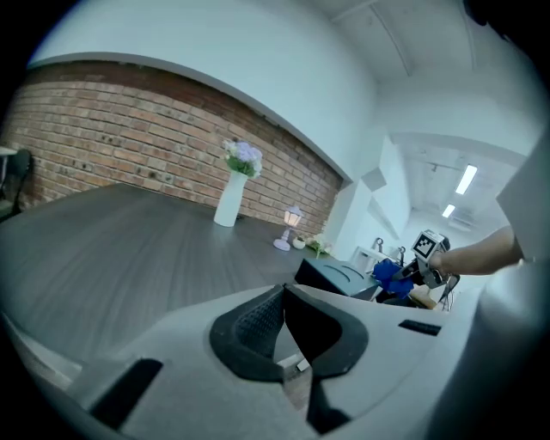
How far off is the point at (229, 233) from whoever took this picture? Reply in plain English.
The camera sees the point at (229, 233) at a depth of 0.473 m.

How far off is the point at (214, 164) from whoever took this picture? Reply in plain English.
The camera sees the point at (214, 164) at a depth of 0.688 m.

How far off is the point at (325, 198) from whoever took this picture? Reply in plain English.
The camera sees the point at (325, 198) at a depth of 1.247 m.

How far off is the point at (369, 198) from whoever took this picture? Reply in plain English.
The camera sees the point at (369, 198) at a depth of 1.349 m.

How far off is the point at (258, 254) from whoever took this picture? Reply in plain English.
The camera sees the point at (258, 254) at a depth of 0.403 m.

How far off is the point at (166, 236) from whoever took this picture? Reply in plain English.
The camera sees the point at (166, 236) at a depth of 0.272 m.

